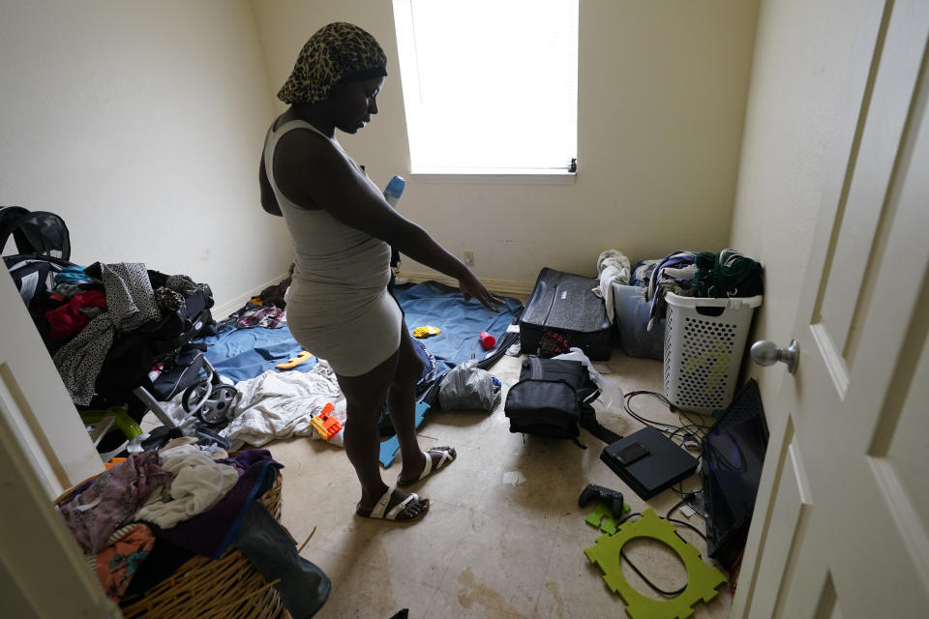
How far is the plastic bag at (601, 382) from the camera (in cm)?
215.6
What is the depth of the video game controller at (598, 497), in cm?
163.7
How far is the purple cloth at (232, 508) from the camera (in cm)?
95.2
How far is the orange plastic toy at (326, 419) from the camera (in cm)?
208.0
